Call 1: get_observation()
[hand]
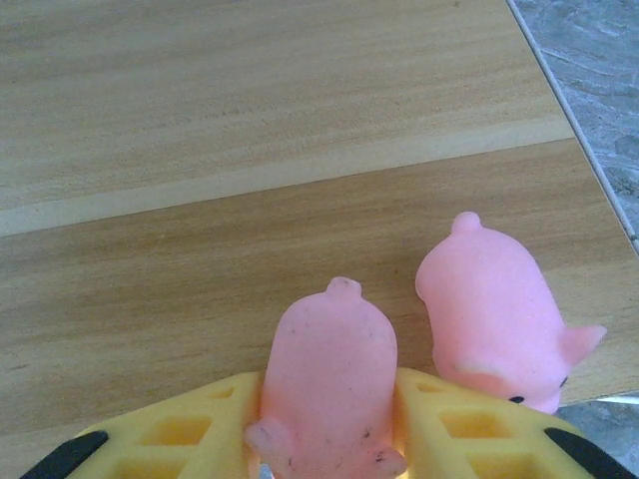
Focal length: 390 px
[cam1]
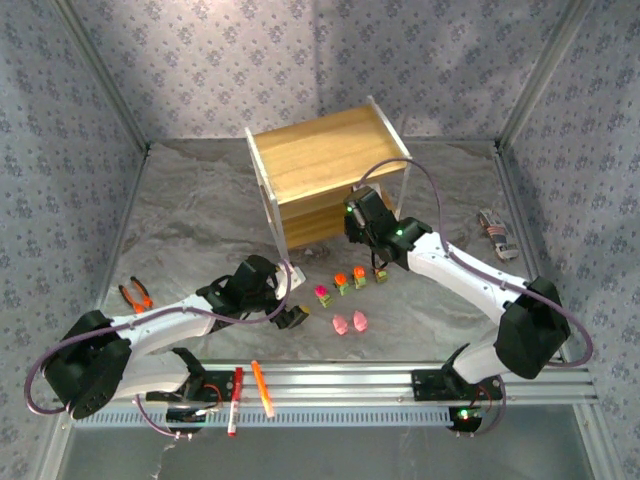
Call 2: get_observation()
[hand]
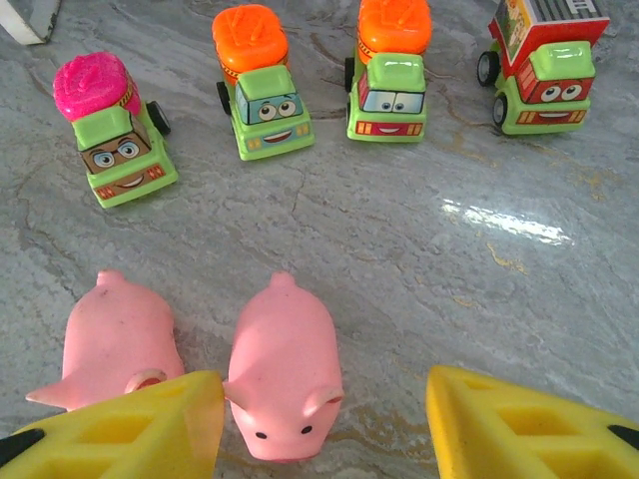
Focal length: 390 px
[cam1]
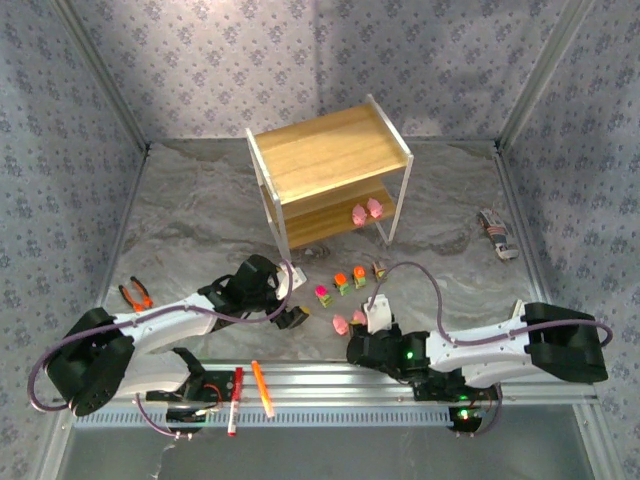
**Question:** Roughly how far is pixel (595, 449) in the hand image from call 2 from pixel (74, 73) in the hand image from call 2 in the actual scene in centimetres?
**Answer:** 17.3 centimetres

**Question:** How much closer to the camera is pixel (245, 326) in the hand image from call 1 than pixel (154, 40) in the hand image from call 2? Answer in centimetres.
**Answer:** 7.7 centimetres

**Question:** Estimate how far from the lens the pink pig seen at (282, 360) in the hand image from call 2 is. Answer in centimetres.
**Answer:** 9.8 centimetres

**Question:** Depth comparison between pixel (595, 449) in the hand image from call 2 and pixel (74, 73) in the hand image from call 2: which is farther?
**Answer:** Pixel (74, 73) in the hand image from call 2

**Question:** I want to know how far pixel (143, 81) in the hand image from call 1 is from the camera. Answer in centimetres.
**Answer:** 14.7 centimetres

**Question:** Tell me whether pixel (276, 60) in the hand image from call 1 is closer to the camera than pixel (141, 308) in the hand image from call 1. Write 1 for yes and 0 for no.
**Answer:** 0

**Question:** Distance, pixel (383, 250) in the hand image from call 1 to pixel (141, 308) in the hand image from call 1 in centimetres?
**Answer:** 7.4 centimetres

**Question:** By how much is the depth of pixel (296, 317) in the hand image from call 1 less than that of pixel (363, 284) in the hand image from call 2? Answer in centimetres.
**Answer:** 4.7 centimetres

